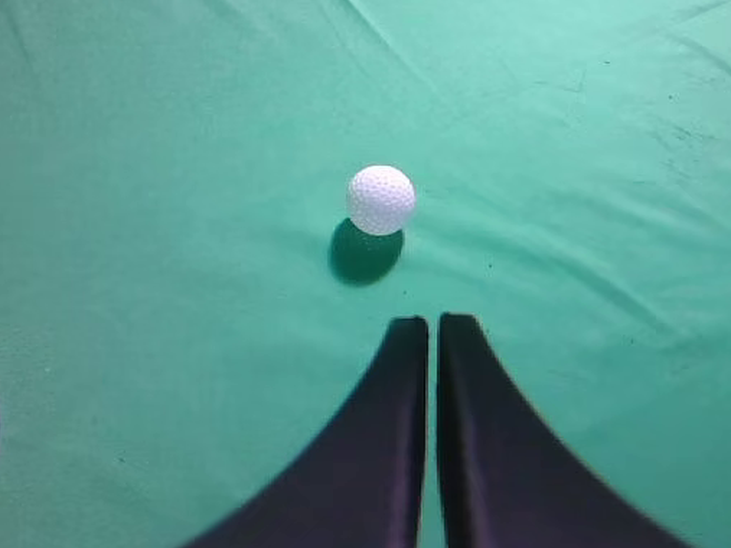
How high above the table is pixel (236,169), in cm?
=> About 0.0cm
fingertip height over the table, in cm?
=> About 22.7cm
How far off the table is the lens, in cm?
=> About 33.9cm
